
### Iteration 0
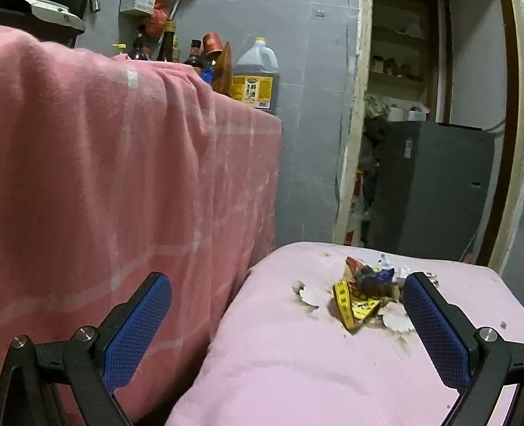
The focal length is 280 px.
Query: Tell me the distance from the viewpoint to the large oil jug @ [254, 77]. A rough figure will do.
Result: 27 inches
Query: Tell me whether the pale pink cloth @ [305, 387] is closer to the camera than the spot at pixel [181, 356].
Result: yep
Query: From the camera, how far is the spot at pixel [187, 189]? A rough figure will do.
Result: 7 inches
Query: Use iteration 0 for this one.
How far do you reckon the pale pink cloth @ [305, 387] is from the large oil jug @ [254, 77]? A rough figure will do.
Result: 28 inches
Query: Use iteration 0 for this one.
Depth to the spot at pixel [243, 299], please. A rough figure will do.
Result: 13 inches

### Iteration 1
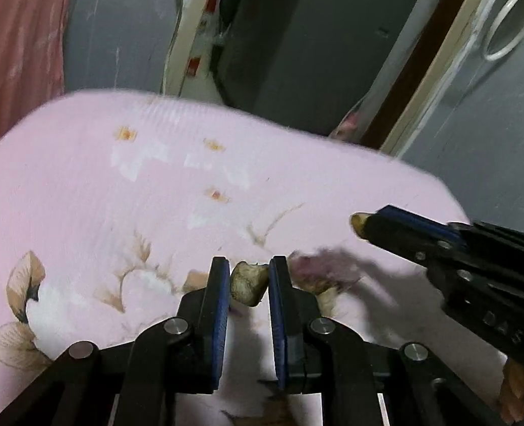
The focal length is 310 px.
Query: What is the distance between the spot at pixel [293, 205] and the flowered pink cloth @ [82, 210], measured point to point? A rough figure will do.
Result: 5 inches
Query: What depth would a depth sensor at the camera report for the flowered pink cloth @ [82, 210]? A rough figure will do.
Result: 5 inches
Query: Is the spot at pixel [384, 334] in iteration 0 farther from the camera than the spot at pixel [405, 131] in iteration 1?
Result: nope

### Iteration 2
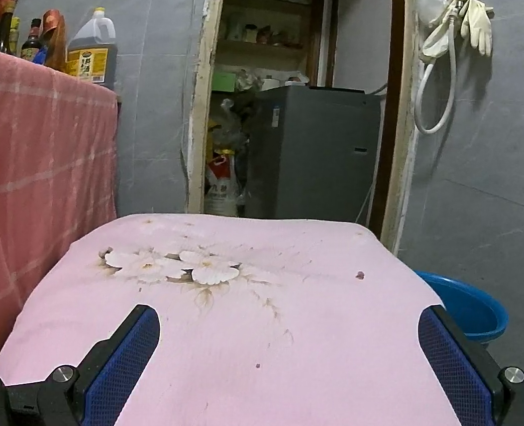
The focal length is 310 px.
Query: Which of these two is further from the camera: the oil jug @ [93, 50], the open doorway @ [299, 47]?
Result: the open doorway
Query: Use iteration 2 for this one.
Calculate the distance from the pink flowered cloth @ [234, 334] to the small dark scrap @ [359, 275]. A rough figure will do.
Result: 7 inches
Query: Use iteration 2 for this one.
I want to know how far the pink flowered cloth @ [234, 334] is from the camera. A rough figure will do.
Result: 9 inches
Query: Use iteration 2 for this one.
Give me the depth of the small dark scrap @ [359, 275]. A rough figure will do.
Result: 13 inches
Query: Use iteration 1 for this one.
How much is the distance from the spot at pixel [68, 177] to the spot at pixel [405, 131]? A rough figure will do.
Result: 37 inches
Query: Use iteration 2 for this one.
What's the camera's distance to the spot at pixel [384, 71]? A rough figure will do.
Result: 51 inches
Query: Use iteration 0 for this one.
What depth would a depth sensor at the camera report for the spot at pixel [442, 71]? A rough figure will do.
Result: 60 inches
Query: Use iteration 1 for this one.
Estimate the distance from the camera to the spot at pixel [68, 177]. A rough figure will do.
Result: 6 inches
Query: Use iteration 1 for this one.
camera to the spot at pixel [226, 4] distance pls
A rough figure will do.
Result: 48 inches
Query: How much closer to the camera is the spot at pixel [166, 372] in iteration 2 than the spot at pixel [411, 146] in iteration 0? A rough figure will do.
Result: 36 inches
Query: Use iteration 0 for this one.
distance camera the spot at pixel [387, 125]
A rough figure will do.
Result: 55 inches
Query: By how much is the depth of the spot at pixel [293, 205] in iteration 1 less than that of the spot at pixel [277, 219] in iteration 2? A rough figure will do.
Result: 43 inches
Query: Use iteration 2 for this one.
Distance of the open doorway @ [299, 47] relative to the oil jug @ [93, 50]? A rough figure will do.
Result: 68 inches
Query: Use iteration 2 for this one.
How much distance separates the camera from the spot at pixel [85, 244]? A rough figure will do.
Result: 15 inches
